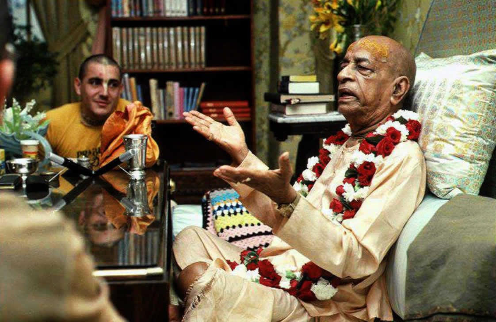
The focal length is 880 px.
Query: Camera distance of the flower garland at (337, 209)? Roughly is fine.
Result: About 257 centimeters from the camera.
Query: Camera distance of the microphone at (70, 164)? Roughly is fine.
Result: About 300 centimeters from the camera.
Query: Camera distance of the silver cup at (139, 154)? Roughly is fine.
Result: About 295 centimeters from the camera.
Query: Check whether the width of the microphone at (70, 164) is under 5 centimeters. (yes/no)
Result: yes
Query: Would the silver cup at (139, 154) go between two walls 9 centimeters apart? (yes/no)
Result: yes
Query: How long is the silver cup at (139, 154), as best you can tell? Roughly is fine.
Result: That's around 14 centimeters.
